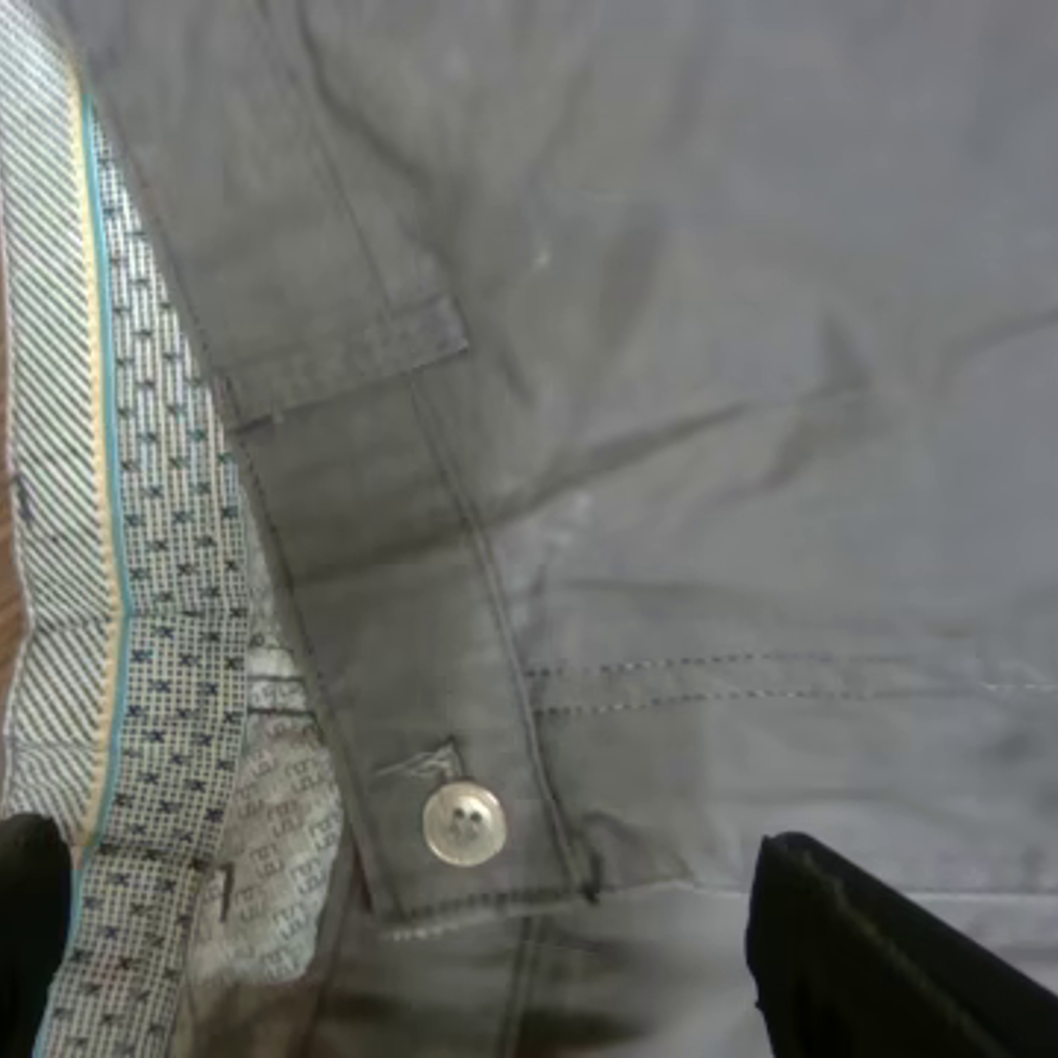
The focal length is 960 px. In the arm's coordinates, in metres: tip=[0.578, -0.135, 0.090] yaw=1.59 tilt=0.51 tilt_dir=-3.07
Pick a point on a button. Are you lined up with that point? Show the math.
Button: pixel (465, 824)
Going straight down, the gripper lands at: (422, 731)
Offset right in the image ≈ 0.009 m
Offset up in the image ≈ -0.017 m
Image right, in the arm's axes = (cos(yaw), sin(yaw)) = (cos(1.59), sin(1.59)) = (-0.019, 1.000)
Image up, in the arm's axes = (-sin(yaw), cos(yaw)) = (-1.000, -0.019)
Move = offset right × image right + offset up × image up = 0.009 × (-0.019, 1.000) + (-0.017) × (-1.000, -0.019) = (0.017, 0.009) m
New position = tip + move = (0.578, -0.135) + (0.017, 0.009) = (0.595, -0.126) m
Distance to move = √(0.017² + 0.009²) = 0.019 m
Lined up (within 0.02 m)? 0.019 < 0.02, so yes
